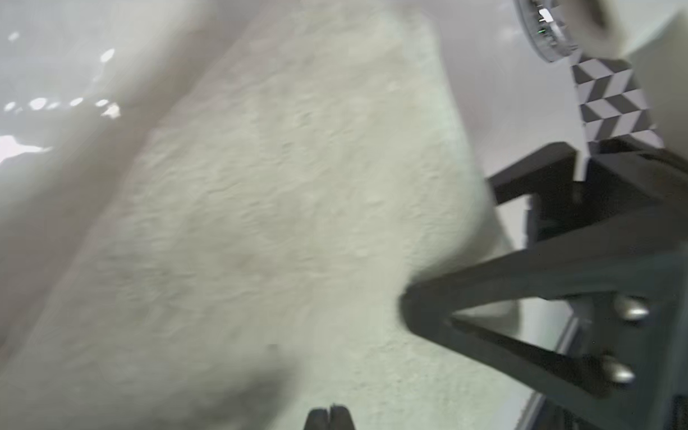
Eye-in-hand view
**How far from the camera would you say the towel at (262, 220) is?**
0.101 m

**Checking: how far is point (637, 52) from my camera right now?**
0.124 m

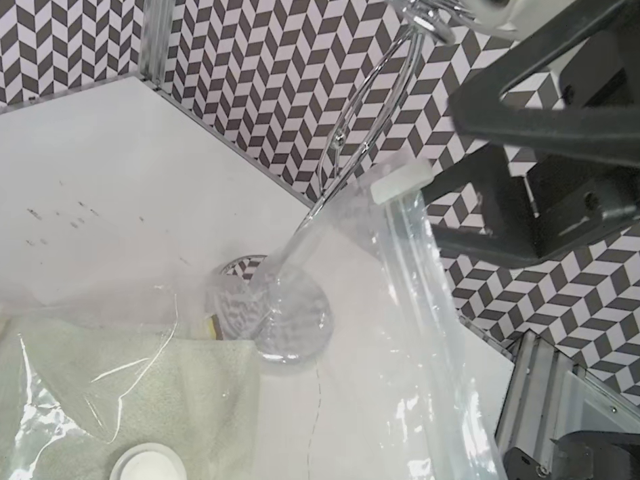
**How far from the camera would you say point (195, 318) is?**
0.456 m

**Checking: how far is point (335, 35) from my camera right now?**
0.629 m

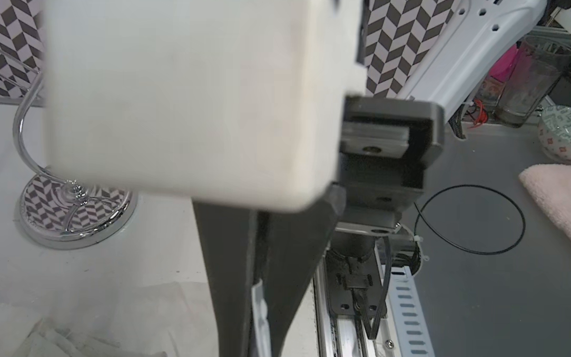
**How far from the camera would you say point (96, 254) is?**
0.417 m

**Checking: how far is point (363, 350) from my camera right now?**
0.405 m

